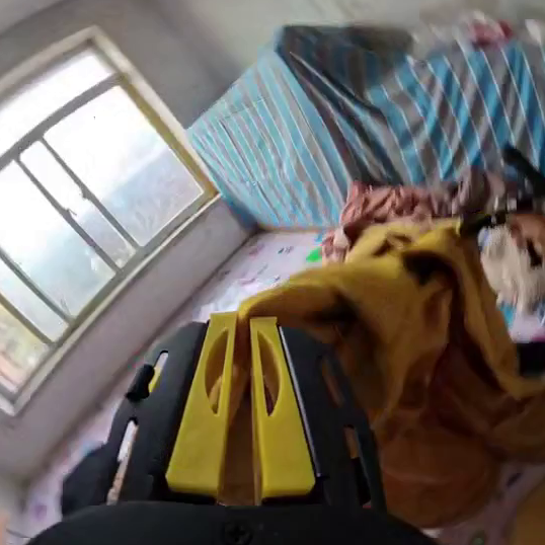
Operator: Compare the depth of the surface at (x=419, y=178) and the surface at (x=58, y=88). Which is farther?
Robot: The surface at (x=58, y=88)
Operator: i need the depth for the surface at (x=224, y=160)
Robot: 1.93m
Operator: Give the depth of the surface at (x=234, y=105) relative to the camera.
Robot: 1.50m
